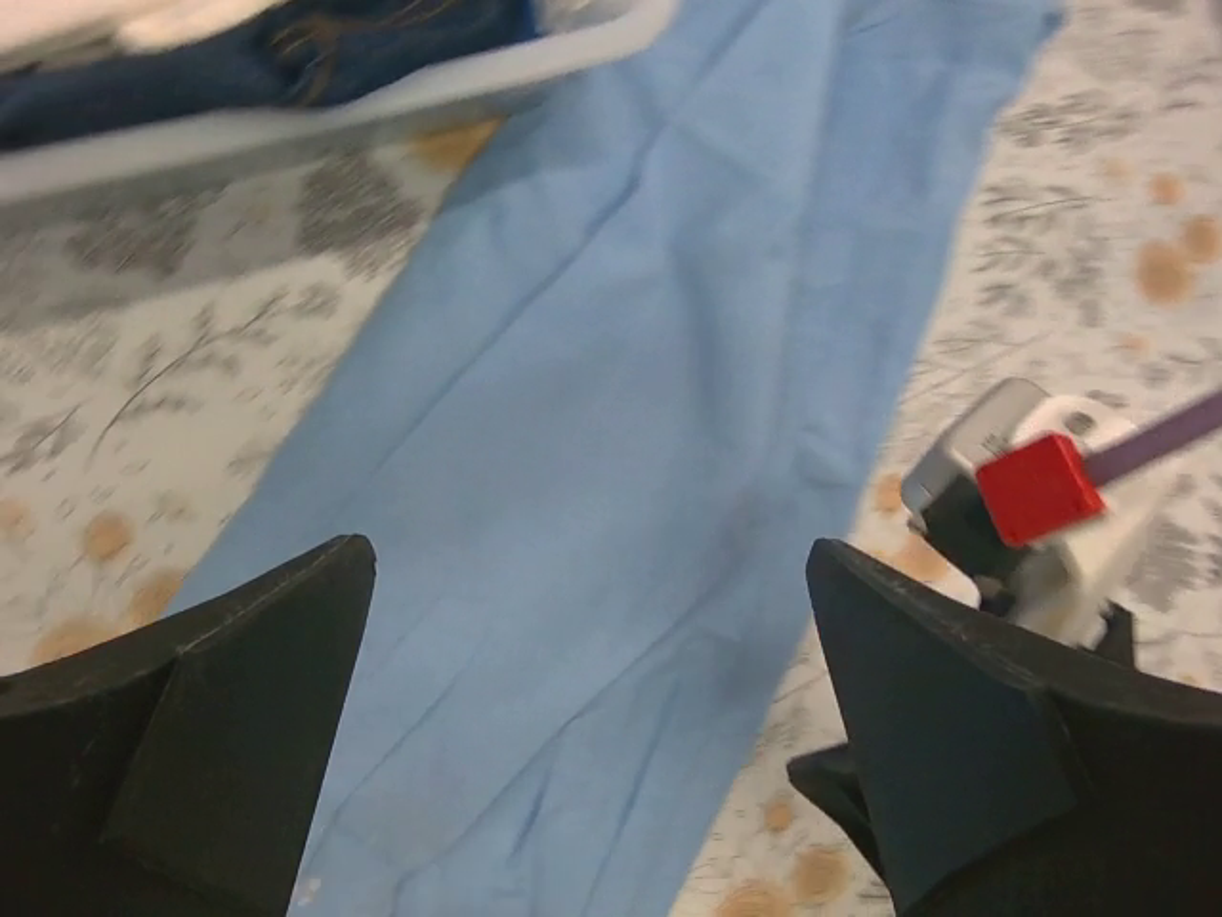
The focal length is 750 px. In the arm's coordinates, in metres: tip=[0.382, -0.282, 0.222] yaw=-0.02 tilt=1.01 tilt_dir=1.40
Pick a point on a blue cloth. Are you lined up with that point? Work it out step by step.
Blue cloth: at (592, 430)
Spot straight below the gripper: (489, 552)
Offset right in the picture ≈ 0.048 m
Offset up in the picture ≈ 0.059 m
Picture right, in the arm's axes = (cos(yaw), sin(yaw)) = (cos(-0.02), sin(-0.02)) = (1.000, -0.020)
Picture up, in the arm's axes = (-sin(yaw), cos(yaw)) = (0.020, 1.000)
Move = offset right × picture right + offset up × picture up = 0.048 × (1.000, -0.020) + 0.059 × (0.020, 1.000) = (0.049, 0.058) m
Goal = tip + move = (0.382, -0.282) + (0.049, 0.058) = (0.431, -0.224) m
Distance to move = √(0.049² + 0.058²) = 0.076 m
Lined up (within 0.02 m)? 0.076 ≥ 0.02, so no
